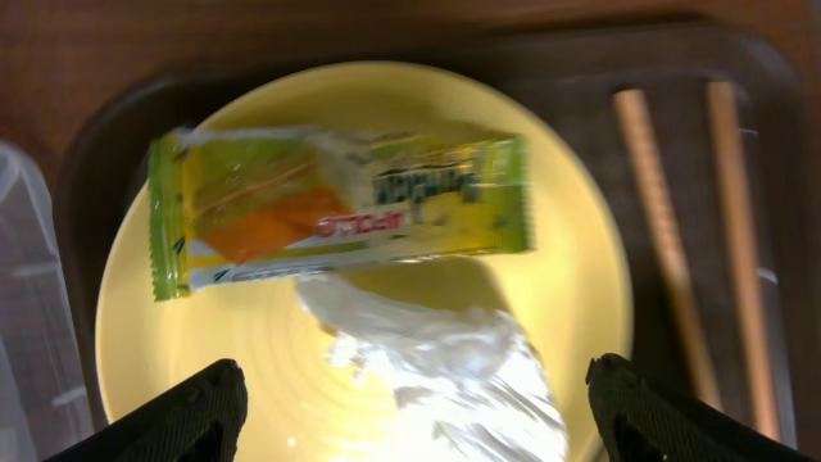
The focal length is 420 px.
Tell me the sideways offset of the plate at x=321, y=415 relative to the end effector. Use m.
left 0.035 m
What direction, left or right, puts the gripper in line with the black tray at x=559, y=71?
right
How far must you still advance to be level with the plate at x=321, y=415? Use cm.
4.2 cm
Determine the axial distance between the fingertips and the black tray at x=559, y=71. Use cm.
11.5 cm
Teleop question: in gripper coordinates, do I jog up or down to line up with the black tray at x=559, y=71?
up
